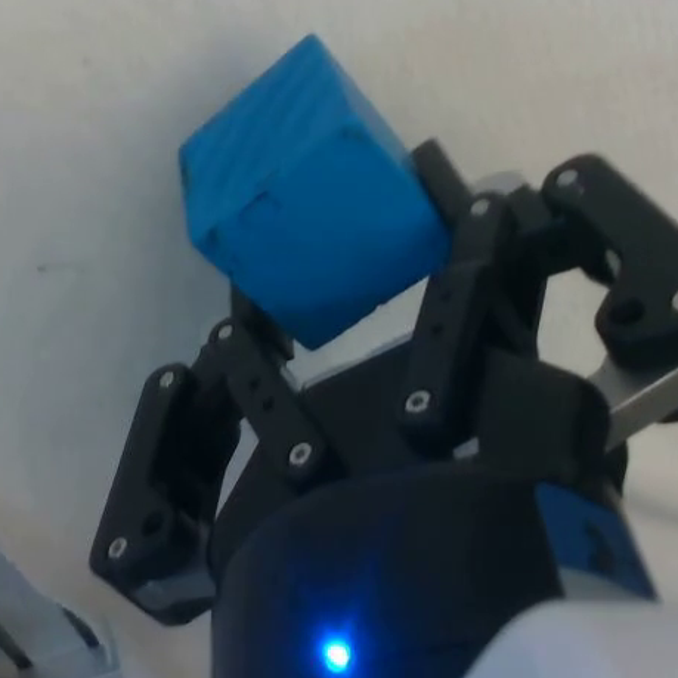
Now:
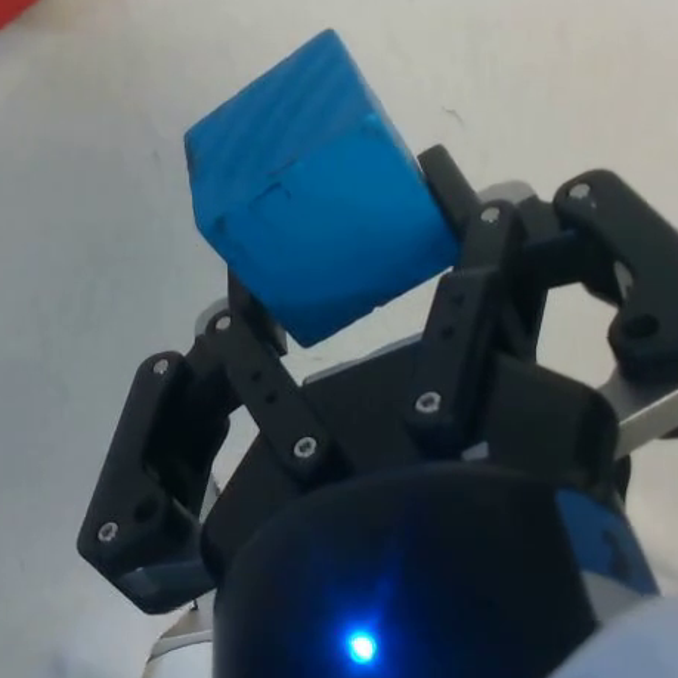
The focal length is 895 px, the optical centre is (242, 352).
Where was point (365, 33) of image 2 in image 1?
out of view
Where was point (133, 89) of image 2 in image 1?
out of view
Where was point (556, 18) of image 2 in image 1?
out of view
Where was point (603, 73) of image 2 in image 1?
out of view
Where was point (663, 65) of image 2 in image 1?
out of view
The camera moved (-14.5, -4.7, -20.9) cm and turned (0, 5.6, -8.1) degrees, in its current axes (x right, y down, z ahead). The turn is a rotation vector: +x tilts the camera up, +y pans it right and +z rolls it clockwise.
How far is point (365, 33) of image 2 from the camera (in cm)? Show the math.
In image 1: out of view, so can't triangulate
Depth by eye ≈ 41.3 cm
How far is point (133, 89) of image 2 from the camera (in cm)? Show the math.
In image 1: out of view, so can't triangulate
Depth by eye ≈ 41.6 cm
